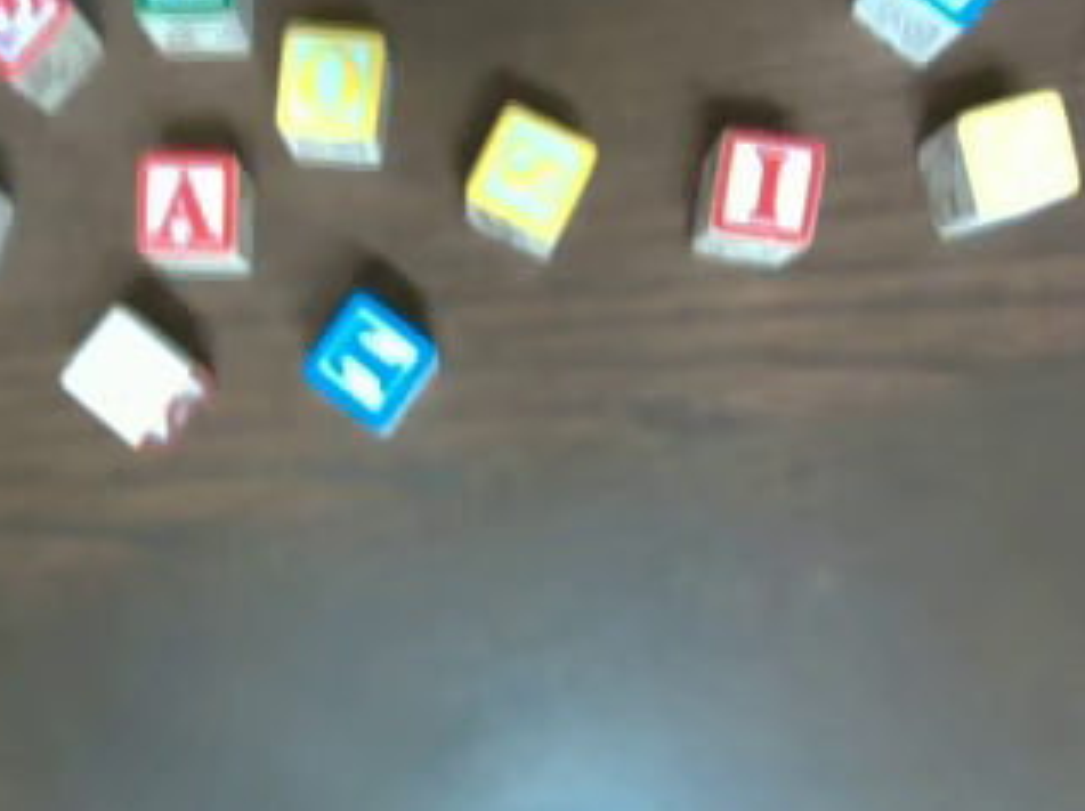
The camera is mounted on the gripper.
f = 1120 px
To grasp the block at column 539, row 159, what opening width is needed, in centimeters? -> 3.2 cm
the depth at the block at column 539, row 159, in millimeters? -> 321 mm
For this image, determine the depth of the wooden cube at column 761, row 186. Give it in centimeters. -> 31.9 cm
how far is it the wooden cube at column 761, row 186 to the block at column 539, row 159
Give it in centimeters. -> 6.4 cm
